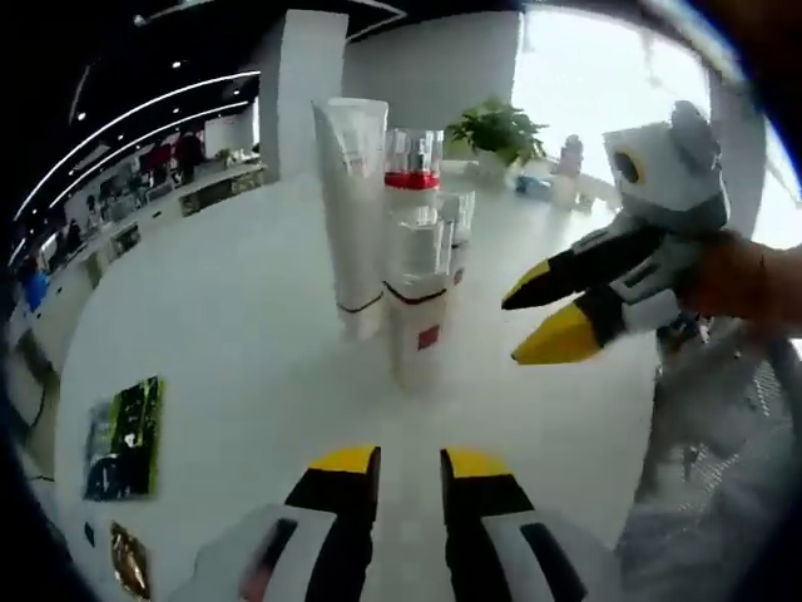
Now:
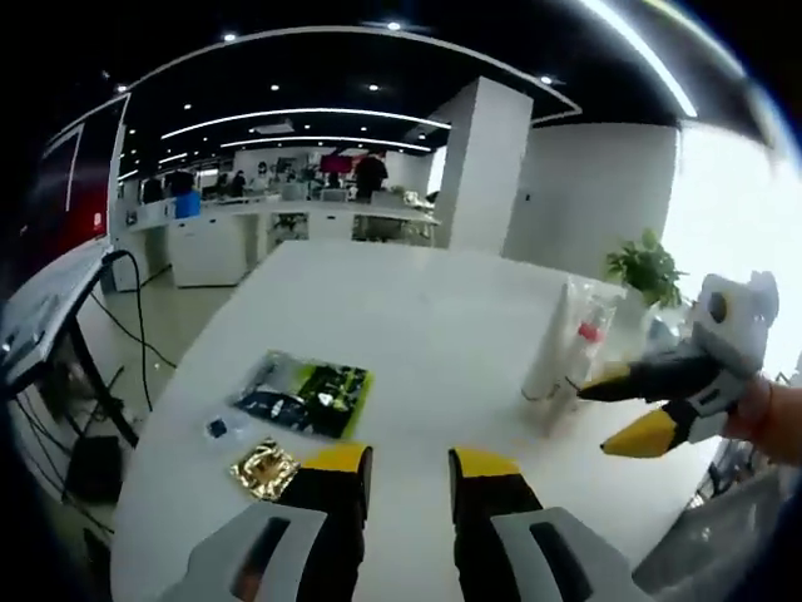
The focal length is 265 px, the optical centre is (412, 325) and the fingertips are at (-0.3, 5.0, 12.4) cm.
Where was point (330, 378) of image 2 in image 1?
[132, 408]
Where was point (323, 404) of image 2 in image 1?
[130, 448]
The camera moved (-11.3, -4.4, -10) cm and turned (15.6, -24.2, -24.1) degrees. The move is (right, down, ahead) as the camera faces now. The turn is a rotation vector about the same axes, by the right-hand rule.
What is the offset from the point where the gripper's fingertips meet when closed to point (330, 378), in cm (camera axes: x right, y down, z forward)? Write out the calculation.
Match in image 1: (132, 408)
Lens distortion: too large to triangulate
Estimated depth ≈ 32.6 cm
Right of the camera ≈ -10.6 cm
Down from the camera ≈ 6.8 cm
From the fingertips = (right, down, depth) - fingertips = (-10.6, 6.8, 32.6) - (-0.3, 5.0, 12.4) = (-10.3, 1.8, 20.2) cm
Between the fingers? no
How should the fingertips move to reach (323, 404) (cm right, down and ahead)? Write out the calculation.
Match in image 1: (130, 448)
Lens distortion: too large to triangulate
Estimated depth ≈ 28.6 cm
Right of the camera ≈ -10.3 cm
Down from the camera ≈ 9.2 cm
From the fingertips = (right, down, depth) - fingertips = (-10.3, 9.2, 28.6) - (-0.3, 5.0, 12.4) = (-10.0, 4.2, 16.2) cm
Between the fingers? no
